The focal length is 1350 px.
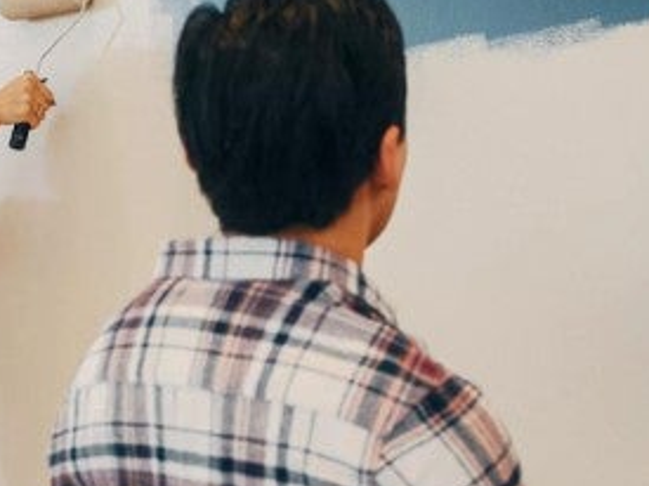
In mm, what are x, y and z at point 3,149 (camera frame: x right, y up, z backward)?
(-475, 138, -1985)

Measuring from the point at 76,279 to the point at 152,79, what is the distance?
33cm

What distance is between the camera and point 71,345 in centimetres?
188

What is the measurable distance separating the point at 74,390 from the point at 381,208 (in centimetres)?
24

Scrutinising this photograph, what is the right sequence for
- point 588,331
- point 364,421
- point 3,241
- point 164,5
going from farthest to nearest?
point 3,241
point 164,5
point 588,331
point 364,421

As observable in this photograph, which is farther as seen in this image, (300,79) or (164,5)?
(164,5)

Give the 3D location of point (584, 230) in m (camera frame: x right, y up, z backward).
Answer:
(0.24, 0.01, -1.26)

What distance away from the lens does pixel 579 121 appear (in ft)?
4.12

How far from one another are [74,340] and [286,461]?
1126 millimetres

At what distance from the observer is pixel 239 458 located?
0.81m

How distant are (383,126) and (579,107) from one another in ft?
1.46

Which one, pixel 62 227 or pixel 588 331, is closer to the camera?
pixel 588 331

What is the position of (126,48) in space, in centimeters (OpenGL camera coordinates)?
(-25, 25, -174)

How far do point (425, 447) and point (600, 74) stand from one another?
1.83 feet

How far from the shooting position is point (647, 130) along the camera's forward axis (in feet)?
3.95

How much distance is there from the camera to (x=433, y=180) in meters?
1.40

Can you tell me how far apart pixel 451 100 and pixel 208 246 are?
1.83 ft

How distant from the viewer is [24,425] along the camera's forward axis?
77.9 inches

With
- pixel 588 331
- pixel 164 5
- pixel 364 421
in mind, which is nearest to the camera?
pixel 364 421

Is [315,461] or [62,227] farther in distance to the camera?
[62,227]

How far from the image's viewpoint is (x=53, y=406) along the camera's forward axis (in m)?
1.92

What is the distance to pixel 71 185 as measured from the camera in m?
1.86

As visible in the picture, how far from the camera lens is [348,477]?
780 mm
